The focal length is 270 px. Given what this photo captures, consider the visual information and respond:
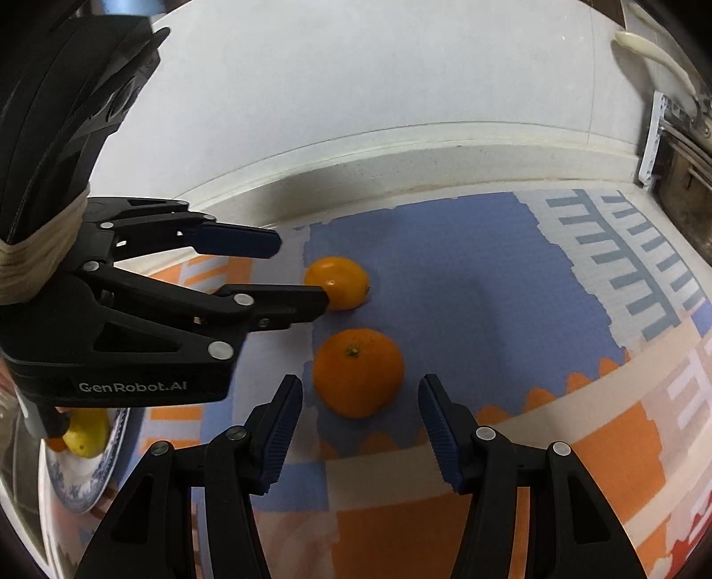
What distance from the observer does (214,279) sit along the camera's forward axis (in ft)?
0.687

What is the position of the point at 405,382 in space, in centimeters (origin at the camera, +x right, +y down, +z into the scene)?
(2.2, 3.8, 13.2)

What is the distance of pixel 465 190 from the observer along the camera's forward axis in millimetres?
221

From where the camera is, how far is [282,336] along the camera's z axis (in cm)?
16.2

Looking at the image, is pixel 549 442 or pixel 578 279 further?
pixel 578 279

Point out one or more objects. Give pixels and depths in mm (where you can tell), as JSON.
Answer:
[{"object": "smaller orange", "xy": [339, 282], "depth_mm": 149}, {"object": "yellow fruit", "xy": [89, 434]}, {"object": "larger orange", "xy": [358, 372], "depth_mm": 107}, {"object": "blue-and-white plate", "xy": [85, 467]}]

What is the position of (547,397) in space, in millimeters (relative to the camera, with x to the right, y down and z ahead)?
(94, 46, 109)

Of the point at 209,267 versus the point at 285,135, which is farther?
the point at 209,267

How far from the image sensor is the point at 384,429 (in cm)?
11.9

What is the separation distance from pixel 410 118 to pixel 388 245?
12.5 centimetres

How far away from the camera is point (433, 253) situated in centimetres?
18.2

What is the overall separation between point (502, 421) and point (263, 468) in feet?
0.343

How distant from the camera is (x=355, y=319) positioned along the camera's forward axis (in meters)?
0.161

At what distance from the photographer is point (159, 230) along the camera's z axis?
0.342 ft

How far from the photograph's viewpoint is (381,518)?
92mm

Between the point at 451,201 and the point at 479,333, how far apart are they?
0.424ft

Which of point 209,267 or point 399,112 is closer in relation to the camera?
point 399,112

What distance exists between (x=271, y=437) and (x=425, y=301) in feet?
0.379
